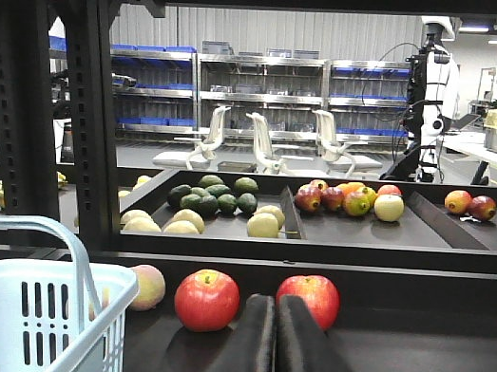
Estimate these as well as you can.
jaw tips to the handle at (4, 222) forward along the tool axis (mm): 269
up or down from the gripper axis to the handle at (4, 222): down
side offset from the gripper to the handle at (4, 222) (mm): 223 to the left
